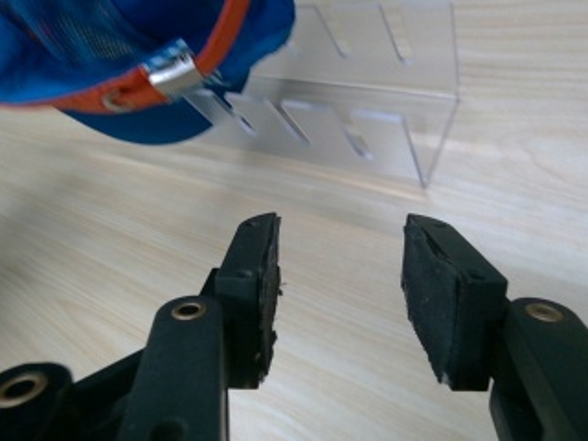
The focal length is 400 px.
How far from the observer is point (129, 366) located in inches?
2.65

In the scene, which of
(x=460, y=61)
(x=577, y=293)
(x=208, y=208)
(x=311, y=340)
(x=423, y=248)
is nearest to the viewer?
(x=423, y=248)

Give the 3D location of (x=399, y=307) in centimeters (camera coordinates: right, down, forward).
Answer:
(5.5, 4.6, 20.7)

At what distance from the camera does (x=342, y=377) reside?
0.674 ft

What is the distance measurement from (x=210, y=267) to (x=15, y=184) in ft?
0.898

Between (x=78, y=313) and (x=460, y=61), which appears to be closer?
(x=460, y=61)

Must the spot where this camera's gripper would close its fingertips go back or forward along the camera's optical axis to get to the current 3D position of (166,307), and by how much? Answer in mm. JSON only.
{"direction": "back", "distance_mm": 41}

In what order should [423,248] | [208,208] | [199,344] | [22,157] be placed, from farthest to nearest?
[22,157], [208,208], [423,248], [199,344]

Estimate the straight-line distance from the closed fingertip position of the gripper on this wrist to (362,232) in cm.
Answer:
12.2

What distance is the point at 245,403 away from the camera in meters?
0.221

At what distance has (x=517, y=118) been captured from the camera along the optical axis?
8.58 inches

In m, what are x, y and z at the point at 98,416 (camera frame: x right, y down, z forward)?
(-0.030, 0.031, 0.063)

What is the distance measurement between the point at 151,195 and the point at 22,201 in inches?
6.56

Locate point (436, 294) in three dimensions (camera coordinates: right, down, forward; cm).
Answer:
(2.9, 1.5, 8.1)

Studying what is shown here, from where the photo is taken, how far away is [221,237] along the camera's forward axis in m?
0.273

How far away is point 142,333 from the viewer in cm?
27.0

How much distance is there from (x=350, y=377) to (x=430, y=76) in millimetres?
175

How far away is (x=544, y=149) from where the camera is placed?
20.5cm

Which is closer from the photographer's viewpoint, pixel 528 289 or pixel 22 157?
pixel 528 289

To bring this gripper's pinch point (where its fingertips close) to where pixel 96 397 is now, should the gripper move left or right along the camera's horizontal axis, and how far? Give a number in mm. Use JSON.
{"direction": "left", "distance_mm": 43}

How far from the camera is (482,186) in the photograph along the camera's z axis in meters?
0.212

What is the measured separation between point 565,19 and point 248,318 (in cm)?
26.5

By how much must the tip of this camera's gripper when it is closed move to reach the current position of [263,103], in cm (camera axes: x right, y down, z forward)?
(-2.8, -6.7, 9.6)

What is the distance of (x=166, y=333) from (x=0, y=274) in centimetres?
38.2

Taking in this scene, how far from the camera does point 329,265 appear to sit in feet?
0.762

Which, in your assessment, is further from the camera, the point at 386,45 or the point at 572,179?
the point at 386,45
